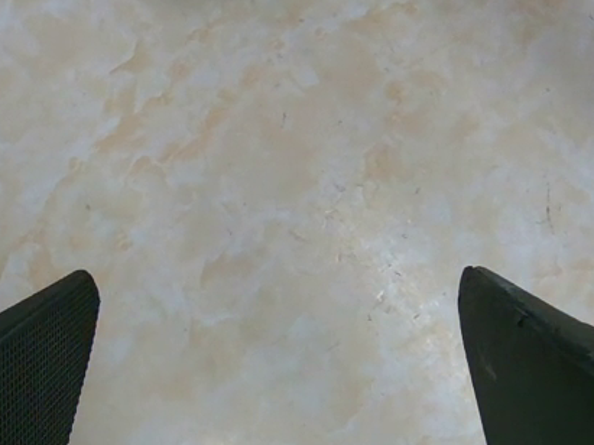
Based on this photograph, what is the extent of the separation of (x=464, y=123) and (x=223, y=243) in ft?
0.551

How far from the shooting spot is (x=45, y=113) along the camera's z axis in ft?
1.107

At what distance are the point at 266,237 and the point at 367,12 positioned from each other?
0.160 meters

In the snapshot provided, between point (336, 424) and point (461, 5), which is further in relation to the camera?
point (461, 5)

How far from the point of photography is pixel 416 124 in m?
0.381

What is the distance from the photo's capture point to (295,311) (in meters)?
0.342

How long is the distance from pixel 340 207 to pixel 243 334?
9.0 cm

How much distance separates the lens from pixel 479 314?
0.135 m

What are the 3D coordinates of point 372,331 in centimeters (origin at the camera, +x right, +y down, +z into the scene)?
(4.1, 6.0, 34.9)

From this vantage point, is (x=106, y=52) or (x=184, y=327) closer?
(x=184, y=327)

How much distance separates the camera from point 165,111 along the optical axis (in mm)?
351

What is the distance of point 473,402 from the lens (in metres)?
0.351

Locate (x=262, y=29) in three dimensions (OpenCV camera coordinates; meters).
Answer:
(-0.021, -0.117, 0.374)

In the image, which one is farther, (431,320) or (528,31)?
(528,31)

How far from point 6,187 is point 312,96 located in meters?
0.179

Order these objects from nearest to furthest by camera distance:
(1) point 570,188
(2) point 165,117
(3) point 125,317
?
(3) point 125,317
(2) point 165,117
(1) point 570,188

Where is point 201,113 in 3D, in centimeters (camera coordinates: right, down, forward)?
(-5.5, -6.3, 35.5)

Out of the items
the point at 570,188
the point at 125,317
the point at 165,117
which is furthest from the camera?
the point at 570,188

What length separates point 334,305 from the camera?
0.347 m

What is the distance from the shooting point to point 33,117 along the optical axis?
0.336 m

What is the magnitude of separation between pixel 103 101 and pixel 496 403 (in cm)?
28.5

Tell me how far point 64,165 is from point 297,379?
17.0cm

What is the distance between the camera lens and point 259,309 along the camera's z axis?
13.33 inches
